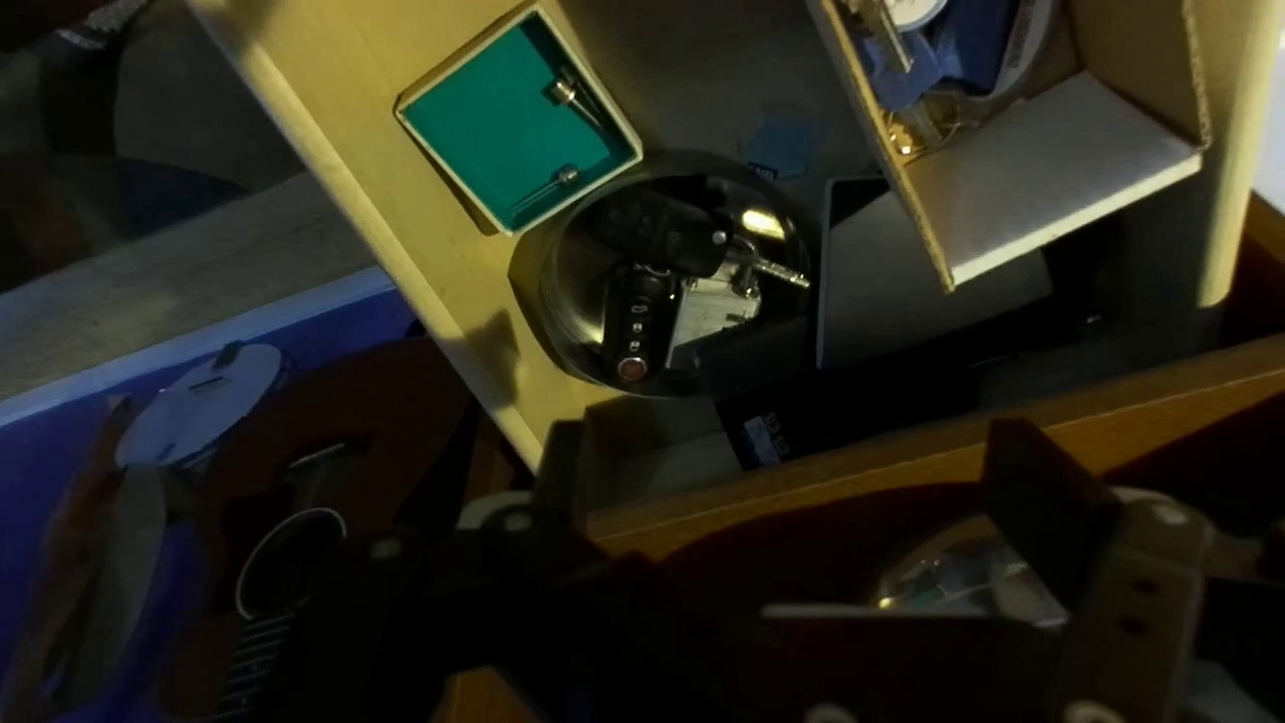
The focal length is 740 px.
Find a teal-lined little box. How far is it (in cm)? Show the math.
Position in the image: (528, 149)
Opposite edges: (461, 50), (574, 200)
Size in pixels = √((574 - 461)² + (200 - 50)²) = 188 px
Physical size ≈ 7.2 cm
Depth = focal length × physical size / size in pixels = 740 × 7.2 / 188 = 28.3 cm
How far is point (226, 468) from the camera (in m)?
0.774
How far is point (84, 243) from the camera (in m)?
1.524
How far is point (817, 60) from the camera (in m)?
0.297
